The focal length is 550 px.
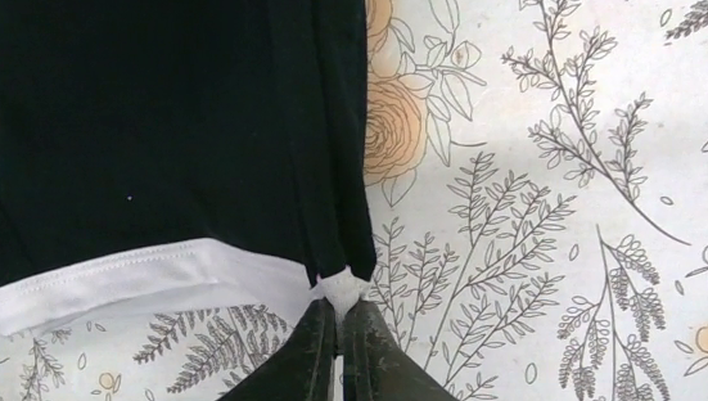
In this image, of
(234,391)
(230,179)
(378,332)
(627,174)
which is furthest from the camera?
(230,179)

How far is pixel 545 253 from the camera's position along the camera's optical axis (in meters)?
0.193

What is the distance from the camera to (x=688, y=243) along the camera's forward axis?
0.599ft

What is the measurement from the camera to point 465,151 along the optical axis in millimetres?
195

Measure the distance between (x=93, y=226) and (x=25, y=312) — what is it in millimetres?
50

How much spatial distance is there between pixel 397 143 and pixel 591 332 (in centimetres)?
9.6

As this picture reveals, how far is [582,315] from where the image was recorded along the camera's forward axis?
7.56 inches

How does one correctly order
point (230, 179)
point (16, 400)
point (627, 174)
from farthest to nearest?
1. point (16, 400)
2. point (230, 179)
3. point (627, 174)

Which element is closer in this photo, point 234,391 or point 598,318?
point 234,391

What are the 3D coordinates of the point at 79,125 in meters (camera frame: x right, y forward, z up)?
(-0.107, 0.217, 0.029)

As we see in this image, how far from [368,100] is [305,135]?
26 millimetres

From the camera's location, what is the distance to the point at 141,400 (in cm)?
23.5

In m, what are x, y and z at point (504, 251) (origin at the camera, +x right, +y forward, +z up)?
(0.053, 0.196, -0.018)

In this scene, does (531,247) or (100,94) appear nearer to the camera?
(531,247)

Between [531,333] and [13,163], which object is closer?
[531,333]

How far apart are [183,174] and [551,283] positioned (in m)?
0.142

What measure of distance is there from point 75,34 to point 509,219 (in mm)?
176

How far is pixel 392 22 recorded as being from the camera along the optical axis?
7.73 inches

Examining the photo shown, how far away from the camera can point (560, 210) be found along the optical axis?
19.0 centimetres

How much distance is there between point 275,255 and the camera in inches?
8.25

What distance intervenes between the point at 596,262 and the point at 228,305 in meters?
0.140

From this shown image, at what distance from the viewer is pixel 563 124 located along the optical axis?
18.7 cm

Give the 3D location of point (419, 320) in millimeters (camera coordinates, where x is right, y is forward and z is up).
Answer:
(25, 205, -45)
